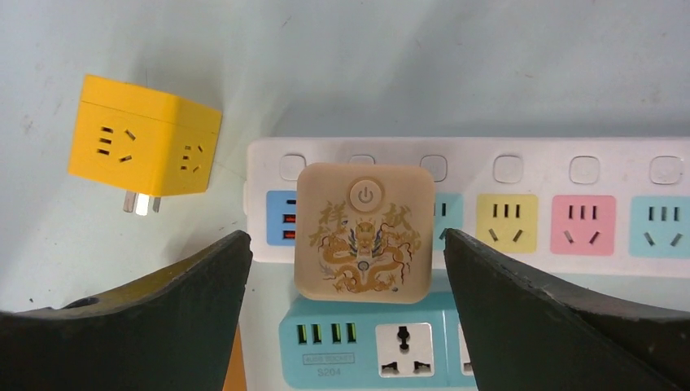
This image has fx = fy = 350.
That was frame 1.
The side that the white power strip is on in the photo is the right.
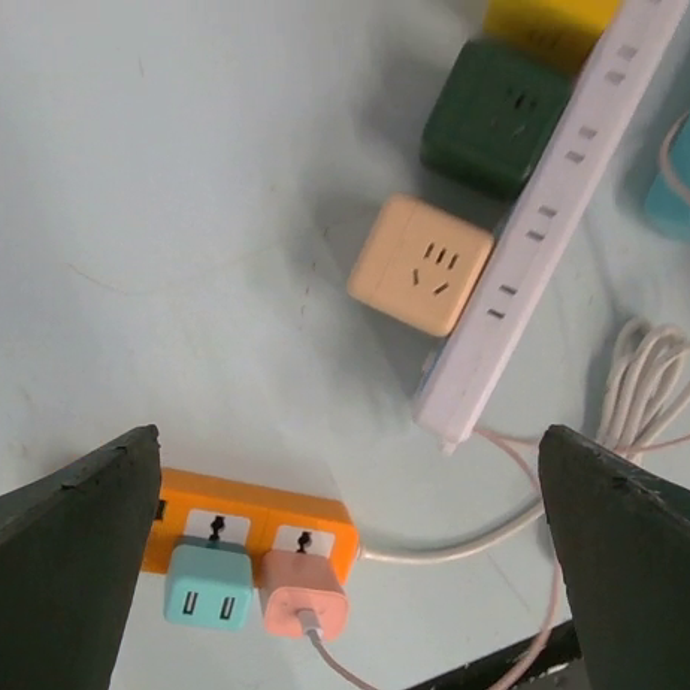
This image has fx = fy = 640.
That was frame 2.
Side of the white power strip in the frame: right.
